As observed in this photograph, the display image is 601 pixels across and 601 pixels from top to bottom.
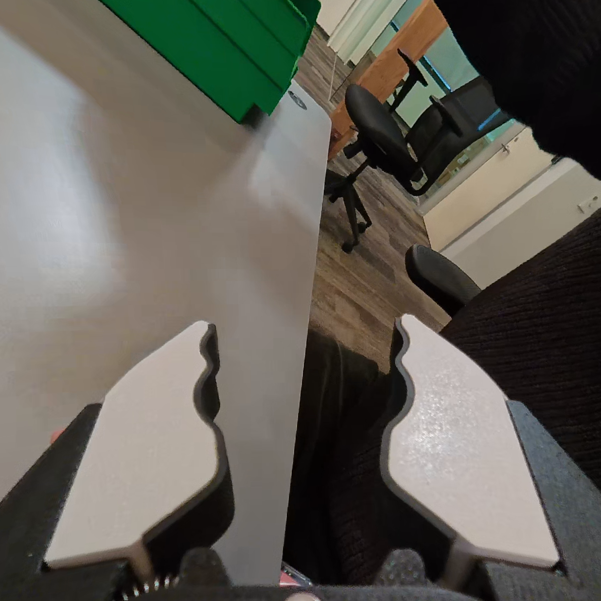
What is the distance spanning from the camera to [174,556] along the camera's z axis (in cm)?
6.2

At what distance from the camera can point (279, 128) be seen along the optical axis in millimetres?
481

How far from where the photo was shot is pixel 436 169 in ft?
6.899

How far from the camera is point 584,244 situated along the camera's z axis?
10.66 inches

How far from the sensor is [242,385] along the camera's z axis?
201mm

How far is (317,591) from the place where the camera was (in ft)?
0.155

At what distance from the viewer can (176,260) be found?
0.746ft

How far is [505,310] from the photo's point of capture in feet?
0.942

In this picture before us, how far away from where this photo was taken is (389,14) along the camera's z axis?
17.438 ft
